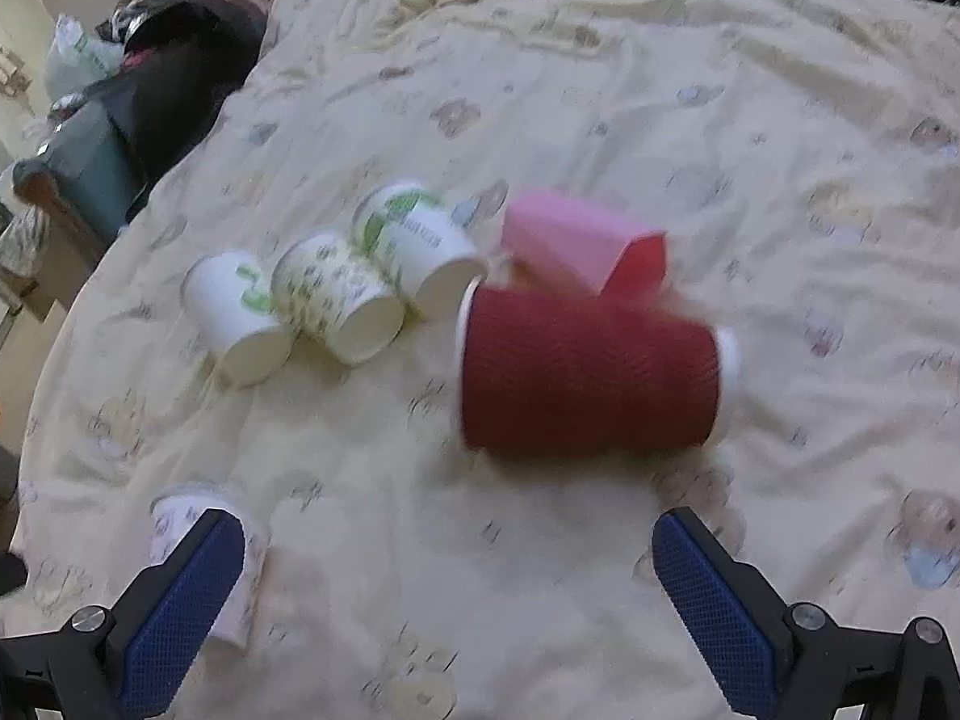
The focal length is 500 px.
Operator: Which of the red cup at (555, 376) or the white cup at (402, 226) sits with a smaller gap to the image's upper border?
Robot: the white cup
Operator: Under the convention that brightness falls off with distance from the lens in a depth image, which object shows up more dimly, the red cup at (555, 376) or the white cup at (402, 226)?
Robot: the white cup
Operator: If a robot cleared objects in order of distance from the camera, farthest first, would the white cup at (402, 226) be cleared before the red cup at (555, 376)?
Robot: yes
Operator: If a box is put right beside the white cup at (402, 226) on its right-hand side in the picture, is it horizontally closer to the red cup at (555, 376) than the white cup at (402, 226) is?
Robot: yes
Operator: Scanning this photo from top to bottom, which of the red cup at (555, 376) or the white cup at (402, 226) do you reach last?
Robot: the red cup
